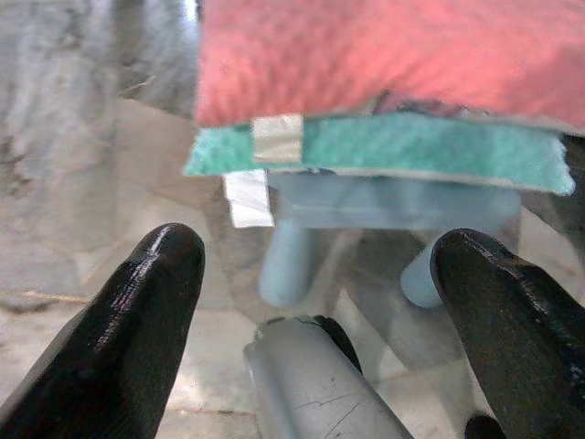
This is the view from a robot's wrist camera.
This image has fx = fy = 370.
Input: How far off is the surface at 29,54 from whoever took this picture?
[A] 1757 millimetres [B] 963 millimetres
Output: B
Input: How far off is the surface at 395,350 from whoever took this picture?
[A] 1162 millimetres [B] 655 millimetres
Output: B
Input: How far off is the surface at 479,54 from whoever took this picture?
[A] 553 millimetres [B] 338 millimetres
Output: B
